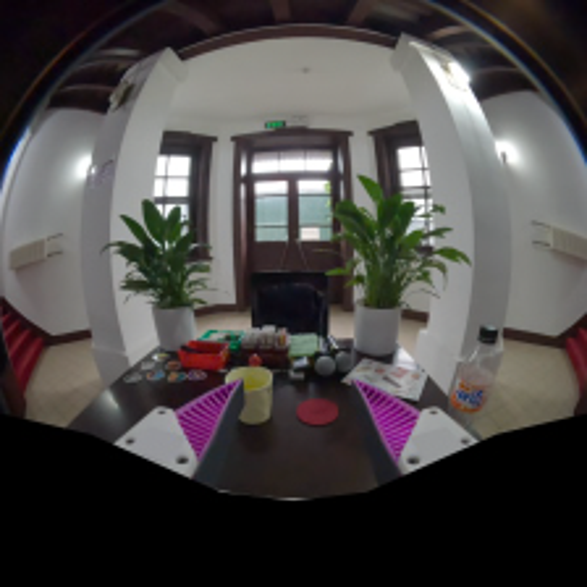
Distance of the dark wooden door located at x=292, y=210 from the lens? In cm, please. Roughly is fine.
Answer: 365 cm.
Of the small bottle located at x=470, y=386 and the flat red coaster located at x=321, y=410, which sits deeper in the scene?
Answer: It would be the flat red coaster.
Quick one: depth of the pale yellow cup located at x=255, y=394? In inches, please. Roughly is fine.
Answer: Depth: 15 in.
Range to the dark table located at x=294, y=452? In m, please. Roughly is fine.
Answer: Close to 0.33 m.
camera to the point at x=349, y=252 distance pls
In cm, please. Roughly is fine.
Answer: The point at x=349, y=252 sits about 349 cm away.
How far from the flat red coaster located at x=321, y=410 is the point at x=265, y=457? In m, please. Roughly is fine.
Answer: About 0.17 m.
